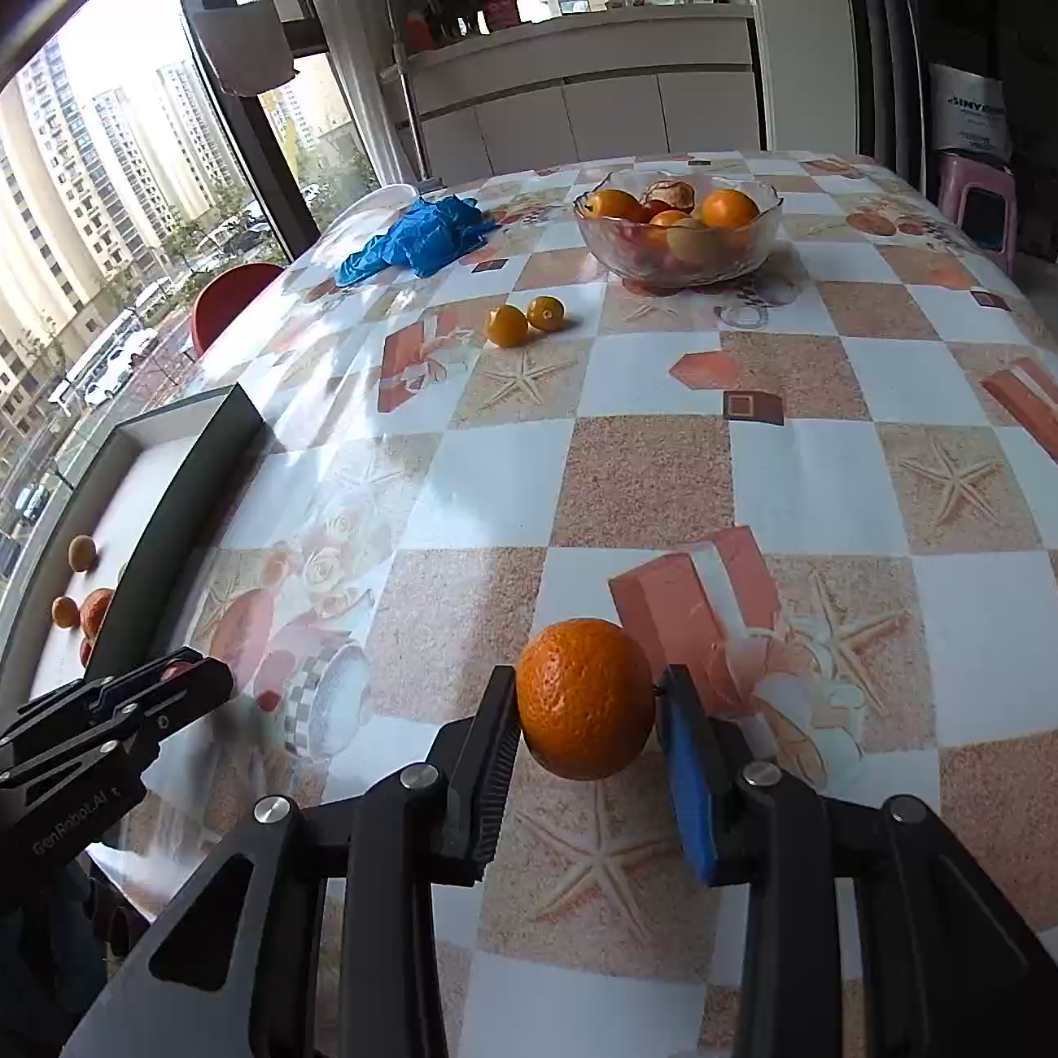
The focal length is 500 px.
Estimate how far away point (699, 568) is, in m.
0.157
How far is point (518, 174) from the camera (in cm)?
48.9
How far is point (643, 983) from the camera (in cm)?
9.3
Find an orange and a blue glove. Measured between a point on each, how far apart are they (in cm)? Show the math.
Orange: pixel (583, 681), depth ≈ 9.6 cm
Blue glove: pixel (435, 233), depth ≈ 33.3 cm
Gap in the image plane ≈ 31.4 cm
Depth gap = 33.3 - 9.6 = 23.7 cm
Distance = √(gap in the image plane² + depth gap²) = √(31.4² + 23.7²) = 39.3 cm
